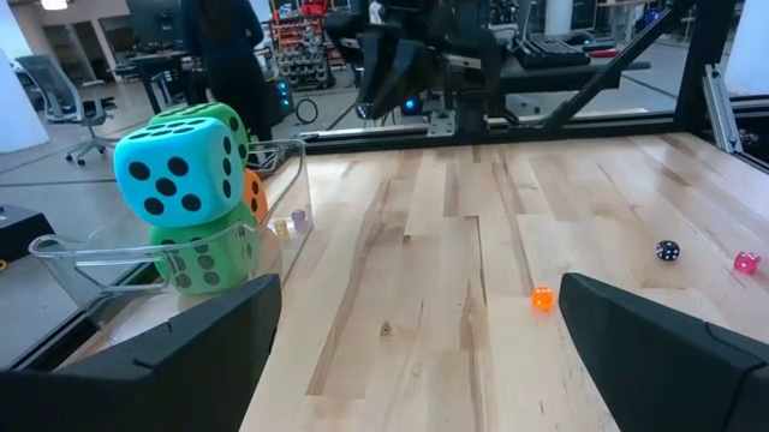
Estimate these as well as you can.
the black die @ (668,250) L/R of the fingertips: right
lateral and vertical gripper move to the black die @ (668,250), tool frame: right: 0.250 m and down: 0.093 m
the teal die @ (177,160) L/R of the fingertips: left
